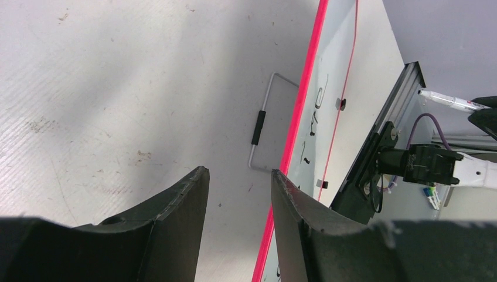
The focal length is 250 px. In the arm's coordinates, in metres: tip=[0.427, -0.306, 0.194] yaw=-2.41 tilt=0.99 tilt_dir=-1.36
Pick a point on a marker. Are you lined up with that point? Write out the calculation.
Marker: pixel (456, 103)
Spot straight below the gripper: (149, 148)
Error right in the image ≈ 0.200 m
Error up in the image ≈ 0.049 m
Image right, in the arm's axes = (cos(yaw), sin(yaw)) = (cos(-2.41), sin(-2.41)) = (-0.744, -0.668)
Image up, in the arm's axes = (-sin(yaw), cos(yaw)) = (0.668, -0.744)
Move = error right × image right + error up × image up = 0.200 × (-0.744, -0.668) + 0.049 × (0.668, -0.744) = (-0.116, -0.170) m
New position = tip + move = (0.427, -0.306) + (-0.116, -0.170) = (0.311, -0.476) m
Length of the move = √((-0.116)² + (-0.170)²) = 0.206 m
Lined up (within 0.02 m)? 0.206 ≥ 0.02, so no
